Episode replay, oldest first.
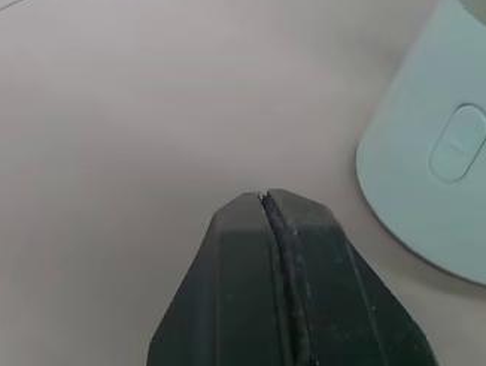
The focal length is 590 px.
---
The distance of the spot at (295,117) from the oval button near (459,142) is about 2.8 inches.
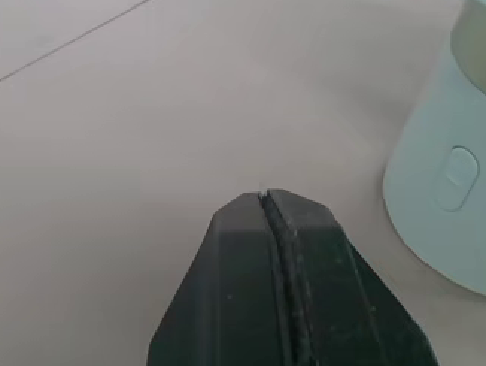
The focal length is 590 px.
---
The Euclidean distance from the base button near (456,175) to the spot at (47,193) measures 5.2 inches.
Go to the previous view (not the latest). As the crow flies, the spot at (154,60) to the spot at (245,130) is 2.0 inches.
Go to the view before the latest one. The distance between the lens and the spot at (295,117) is 8.3 inches.
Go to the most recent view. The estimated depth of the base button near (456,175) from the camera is 6.8 inches.
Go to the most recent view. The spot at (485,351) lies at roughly 6.7 inches from the camera.
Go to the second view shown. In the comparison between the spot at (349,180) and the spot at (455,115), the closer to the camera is the spot at (455,115).
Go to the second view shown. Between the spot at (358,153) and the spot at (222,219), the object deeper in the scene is the spot at (358,153).
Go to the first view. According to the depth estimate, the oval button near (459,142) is 6.0 inches from the camera.
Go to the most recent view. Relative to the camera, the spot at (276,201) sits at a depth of 3.3 inches.
